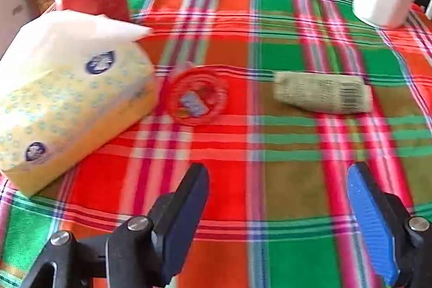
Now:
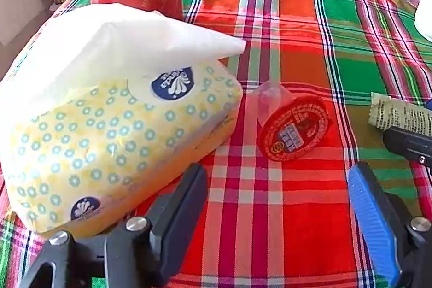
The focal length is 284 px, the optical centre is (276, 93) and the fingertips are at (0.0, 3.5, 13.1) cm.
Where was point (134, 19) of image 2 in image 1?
[74, 19]
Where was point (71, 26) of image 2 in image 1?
[34, 29]
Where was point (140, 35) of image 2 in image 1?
[73, 31]
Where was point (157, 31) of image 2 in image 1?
[86, 27]
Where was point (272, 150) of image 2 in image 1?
[180, 116]
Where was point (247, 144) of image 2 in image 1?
[166, 114]
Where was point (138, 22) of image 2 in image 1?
[74, 22]
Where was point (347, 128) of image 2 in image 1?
[255, 99]
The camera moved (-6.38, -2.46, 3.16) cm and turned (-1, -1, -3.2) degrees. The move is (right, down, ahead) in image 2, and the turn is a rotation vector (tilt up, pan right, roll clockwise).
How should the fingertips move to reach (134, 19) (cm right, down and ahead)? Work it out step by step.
Match in image 1: (74, 19)
Lens distortion: too large to triangulate
Depth by eye ≈ 12.2 cm
Right of the camera ≈ -6.9 cm
Down from the camera ≈ -3.6 cm
Offset = (right, down, depth) − fingertips = (-6.9, -3.6, 12.2) − (0.0, 3.5, 13.1) = (-6.9, -7.1, -0.9) cm
Would closing now pinch that exact spot? no
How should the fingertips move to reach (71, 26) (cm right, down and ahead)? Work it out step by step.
Match in image 1: (34, 29)
Lens distortion: too large to triangulate
Depth by eye ≈ 11.7 cm
Right of the camera ≈ -10.7 cm
Down from the camera ≈ -3.5 cm
Offset = (right, down, depth) − fingertips = (-10.7, -3.5, 11.7) − (0.0, 3.5, 13.1) = (-10.7, -7.0, -1.4) cm
Would closing now pinch that exact spot? no
